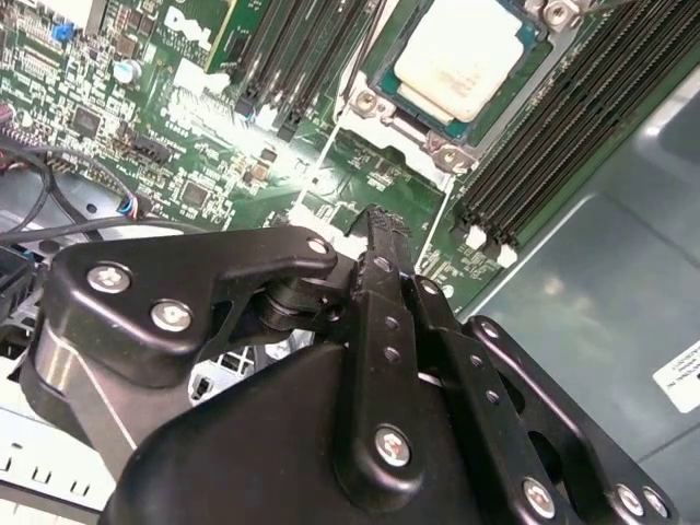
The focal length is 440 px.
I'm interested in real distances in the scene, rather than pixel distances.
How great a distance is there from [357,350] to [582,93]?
176 millimetres

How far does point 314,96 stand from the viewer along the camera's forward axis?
0.20m

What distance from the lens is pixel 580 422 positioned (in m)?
0.10

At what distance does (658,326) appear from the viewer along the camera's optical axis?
0.15m

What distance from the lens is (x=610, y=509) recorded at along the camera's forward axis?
7.8 centimetres

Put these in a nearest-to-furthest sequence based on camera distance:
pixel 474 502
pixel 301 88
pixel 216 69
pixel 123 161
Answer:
1. pixel 474 502
2. pixel 216 69
3. pixel 301 88
4. pixel 123 161

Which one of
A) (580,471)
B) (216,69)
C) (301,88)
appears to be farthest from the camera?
(301,88)

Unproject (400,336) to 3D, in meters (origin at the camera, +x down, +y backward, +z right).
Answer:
(0.016, -0.089, 0.011)

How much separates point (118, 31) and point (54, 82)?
4.1 centimetres

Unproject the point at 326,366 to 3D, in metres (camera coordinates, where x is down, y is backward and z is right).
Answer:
(0.019, -0.079, -0.004)

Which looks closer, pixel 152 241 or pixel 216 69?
pixel 152 241

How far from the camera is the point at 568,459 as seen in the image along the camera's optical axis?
0.09 meters

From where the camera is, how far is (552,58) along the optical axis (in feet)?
0.60

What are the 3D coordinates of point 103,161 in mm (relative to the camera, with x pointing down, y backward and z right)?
(-49, -214, -121)

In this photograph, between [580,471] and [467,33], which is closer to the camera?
[580,471]

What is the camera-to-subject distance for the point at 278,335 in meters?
0.11

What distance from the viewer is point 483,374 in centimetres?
9.1

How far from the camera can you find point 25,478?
0.21 meters

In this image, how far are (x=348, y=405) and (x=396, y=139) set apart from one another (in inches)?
5.91

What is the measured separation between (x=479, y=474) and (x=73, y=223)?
0.725 ft

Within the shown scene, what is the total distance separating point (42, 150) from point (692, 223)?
0.28 m

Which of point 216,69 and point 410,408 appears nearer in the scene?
point 410,408

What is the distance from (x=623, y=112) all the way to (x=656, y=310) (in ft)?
0.31
